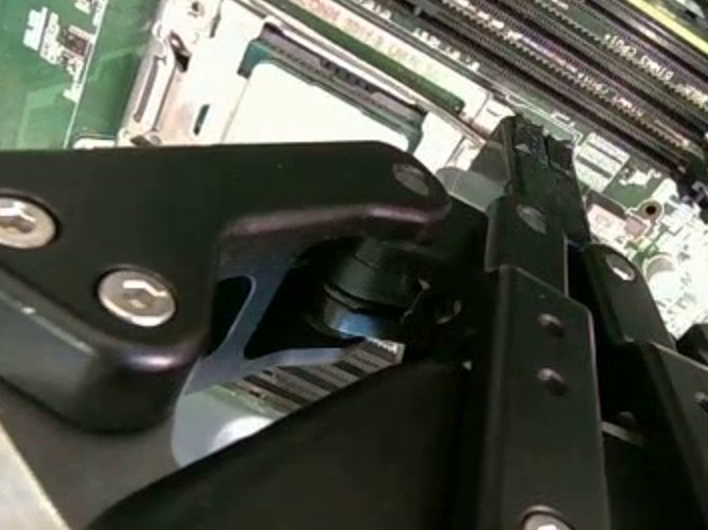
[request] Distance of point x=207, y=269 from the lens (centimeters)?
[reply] 8.6
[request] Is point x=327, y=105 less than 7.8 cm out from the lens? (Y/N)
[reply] N
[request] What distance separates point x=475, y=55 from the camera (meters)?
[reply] 0.177
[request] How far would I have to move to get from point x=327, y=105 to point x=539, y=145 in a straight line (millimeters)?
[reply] 51
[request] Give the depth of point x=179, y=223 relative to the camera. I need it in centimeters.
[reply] 9.0
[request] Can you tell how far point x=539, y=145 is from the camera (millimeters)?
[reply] 161
